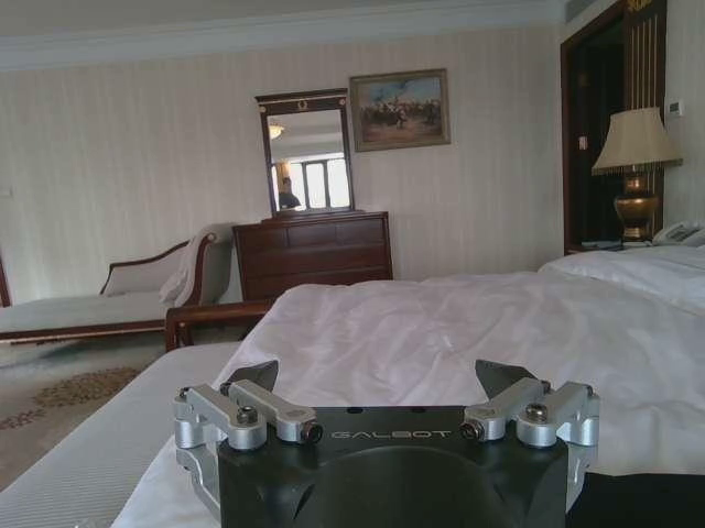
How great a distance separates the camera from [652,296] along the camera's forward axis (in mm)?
1183

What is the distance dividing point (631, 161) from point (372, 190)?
75.54 inches

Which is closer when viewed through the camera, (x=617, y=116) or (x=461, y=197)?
(x=617, y=116)

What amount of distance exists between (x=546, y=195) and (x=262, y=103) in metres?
2.509

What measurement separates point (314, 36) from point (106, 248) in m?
2.483

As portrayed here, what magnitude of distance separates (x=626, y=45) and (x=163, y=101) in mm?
3385

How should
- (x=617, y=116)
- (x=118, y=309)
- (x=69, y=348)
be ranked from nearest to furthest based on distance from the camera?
(x=617, y=116), (x=118, y=309), (x=69, y=348)

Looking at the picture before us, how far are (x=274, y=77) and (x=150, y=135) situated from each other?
1.139 metres

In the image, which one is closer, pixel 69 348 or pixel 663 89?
pixel 663 89

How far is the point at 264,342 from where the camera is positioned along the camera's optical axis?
1.033m

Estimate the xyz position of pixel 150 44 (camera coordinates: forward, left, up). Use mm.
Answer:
(3443, 1637, 1811)

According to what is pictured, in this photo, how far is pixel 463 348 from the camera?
909 millimetres

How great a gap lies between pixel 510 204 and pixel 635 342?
10.058 feet

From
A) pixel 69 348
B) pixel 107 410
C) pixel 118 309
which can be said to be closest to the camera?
pixel 107 410

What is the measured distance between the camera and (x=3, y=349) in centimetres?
359.7

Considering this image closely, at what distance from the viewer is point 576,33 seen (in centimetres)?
327.8

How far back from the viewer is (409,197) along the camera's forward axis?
12.168 feet

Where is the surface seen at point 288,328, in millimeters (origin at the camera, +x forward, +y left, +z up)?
(1176, 181, -158)

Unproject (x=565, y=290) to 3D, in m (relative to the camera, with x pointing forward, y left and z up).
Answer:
(1.306, -0.636, -0.063)

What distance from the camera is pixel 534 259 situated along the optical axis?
3.807m

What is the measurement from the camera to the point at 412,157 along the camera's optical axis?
3664mm

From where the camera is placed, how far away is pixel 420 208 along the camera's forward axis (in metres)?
3.725

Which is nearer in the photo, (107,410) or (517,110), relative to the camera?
(107,410)
